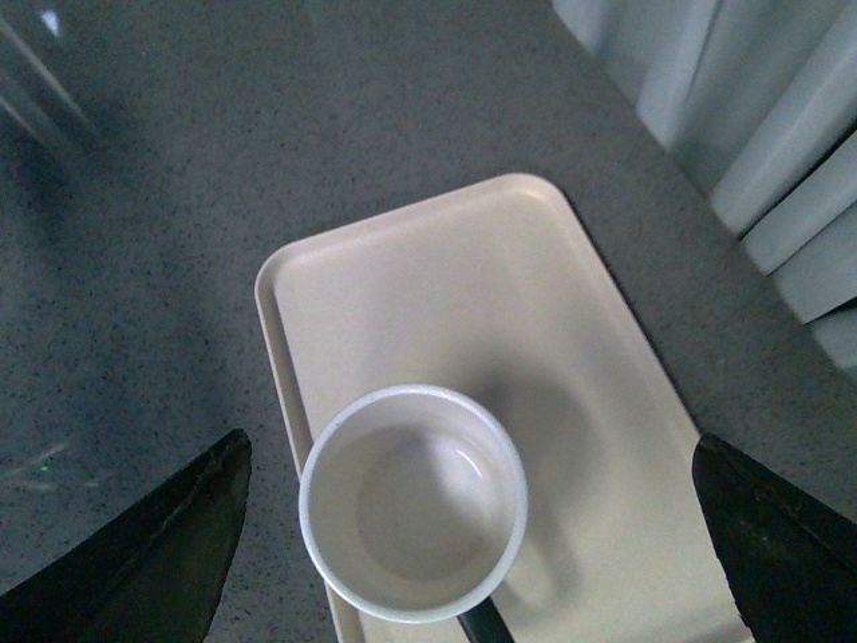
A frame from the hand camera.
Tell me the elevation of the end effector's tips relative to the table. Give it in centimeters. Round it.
The tips are 21 centimetres up.
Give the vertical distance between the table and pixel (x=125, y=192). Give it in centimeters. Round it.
It's 0 centimetres up.
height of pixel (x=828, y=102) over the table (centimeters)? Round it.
It's 11 centimetres up.
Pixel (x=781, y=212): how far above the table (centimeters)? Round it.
It's 3 centimetres up.
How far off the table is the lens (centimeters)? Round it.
It's 31 centimetres up.
